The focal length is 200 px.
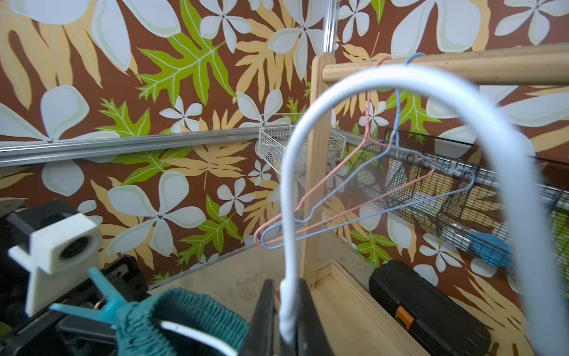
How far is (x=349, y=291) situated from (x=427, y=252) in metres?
0.24

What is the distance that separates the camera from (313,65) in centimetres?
36.0

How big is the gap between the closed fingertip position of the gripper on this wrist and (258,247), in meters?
0.70

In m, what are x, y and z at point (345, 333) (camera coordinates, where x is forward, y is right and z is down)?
(0.495, 0.153, 0.361)

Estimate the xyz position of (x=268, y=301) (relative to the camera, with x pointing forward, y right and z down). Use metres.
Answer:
(0.077, -0.006, 0.045)

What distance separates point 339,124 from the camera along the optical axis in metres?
0.75

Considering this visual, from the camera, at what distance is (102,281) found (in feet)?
0.53

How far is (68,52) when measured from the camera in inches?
15.17

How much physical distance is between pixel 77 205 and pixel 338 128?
784 mm

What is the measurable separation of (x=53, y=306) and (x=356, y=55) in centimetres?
77.3

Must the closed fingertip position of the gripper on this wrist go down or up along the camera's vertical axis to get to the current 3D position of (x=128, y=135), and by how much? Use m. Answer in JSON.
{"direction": "up", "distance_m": 0.145}

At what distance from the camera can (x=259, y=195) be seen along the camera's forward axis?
77.2 centimetres

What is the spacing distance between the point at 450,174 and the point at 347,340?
0.44 m

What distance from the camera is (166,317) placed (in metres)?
0.14

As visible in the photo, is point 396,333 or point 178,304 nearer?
point 178,304

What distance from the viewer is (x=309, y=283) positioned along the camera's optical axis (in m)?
0.57

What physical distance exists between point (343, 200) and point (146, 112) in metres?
0.70

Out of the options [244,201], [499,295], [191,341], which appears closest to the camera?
[191,341]

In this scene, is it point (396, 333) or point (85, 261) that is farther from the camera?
point (396, 333)

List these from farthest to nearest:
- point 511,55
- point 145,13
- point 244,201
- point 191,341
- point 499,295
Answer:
point 244,201, point 499,295, point 145,13, point 511,55, point 191,341

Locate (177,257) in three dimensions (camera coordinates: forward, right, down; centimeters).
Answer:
(66.8, -35.4, 24.9)

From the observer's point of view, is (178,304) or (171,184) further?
(171,184)

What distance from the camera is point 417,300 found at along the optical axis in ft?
1.68

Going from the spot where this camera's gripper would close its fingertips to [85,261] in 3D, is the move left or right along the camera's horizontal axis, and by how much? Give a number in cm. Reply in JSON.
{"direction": "left", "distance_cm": 17.0}

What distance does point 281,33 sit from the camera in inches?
23.97

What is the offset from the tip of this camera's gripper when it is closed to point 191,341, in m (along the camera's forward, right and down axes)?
(0.044, -0.065, 0.056)

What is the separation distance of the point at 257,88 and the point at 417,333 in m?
0.74
